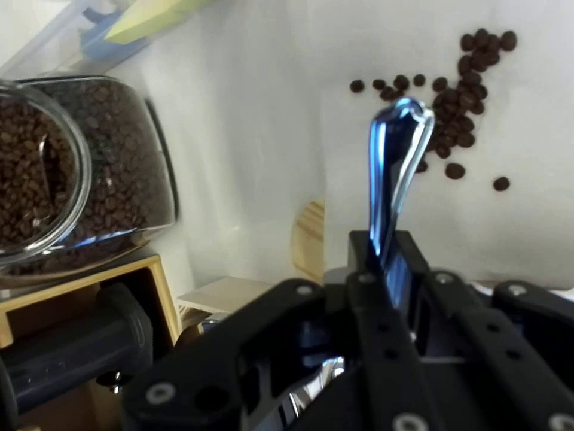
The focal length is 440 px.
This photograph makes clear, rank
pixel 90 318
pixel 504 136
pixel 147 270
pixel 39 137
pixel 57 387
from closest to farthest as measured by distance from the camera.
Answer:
pixel 504 136, pixel 39 137, pixel 57 387, pixel 90 318, pixel 147 270

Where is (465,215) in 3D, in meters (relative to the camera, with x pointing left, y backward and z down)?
(-0.109, -0.266, 0.000)

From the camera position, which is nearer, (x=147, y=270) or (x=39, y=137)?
(x=39, y=137)

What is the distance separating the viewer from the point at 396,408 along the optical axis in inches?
2.80

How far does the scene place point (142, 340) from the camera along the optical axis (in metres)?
0.435

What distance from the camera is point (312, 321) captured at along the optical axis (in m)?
0.117

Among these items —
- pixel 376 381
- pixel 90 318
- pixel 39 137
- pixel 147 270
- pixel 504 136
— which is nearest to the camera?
pixel 376 381

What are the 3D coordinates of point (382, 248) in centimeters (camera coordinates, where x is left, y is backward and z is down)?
(-3.3, -15.2, 1.2)

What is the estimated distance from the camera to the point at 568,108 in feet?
0.738

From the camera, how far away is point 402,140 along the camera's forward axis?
0.137m

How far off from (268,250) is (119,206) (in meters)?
0.123

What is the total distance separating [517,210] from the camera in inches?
9.75

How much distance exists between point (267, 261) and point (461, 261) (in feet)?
0.533

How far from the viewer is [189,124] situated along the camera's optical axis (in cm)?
40.3

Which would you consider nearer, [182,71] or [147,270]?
[182,71]

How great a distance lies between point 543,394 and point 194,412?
6.3 centimetres

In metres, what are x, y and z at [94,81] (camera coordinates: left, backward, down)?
(0.154, -0.356, -0.107)

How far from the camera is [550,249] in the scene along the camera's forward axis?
24.1cm

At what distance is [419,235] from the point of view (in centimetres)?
28.5

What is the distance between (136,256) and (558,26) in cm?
40.4

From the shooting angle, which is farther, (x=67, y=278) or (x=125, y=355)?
(x=125, y=355)

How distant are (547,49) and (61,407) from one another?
49.6 centimetres

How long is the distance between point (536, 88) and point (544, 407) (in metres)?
0.211
